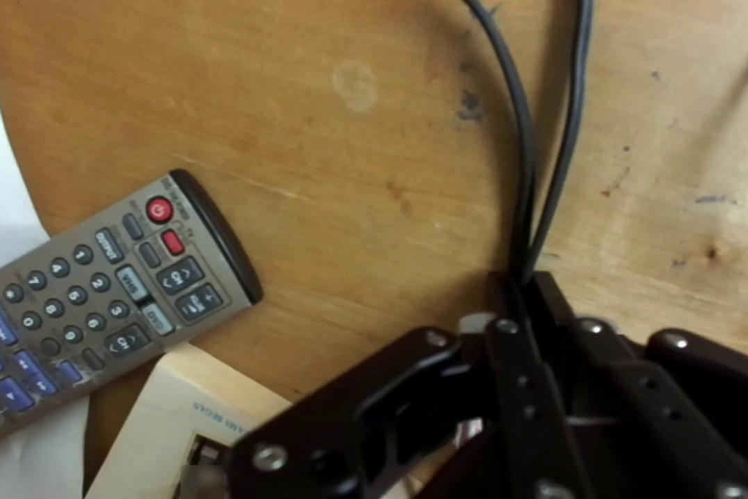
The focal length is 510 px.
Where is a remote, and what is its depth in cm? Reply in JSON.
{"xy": [104, 299], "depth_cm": 16.7}
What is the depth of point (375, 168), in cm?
16.7
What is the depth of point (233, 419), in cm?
17.3
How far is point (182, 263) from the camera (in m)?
0.17
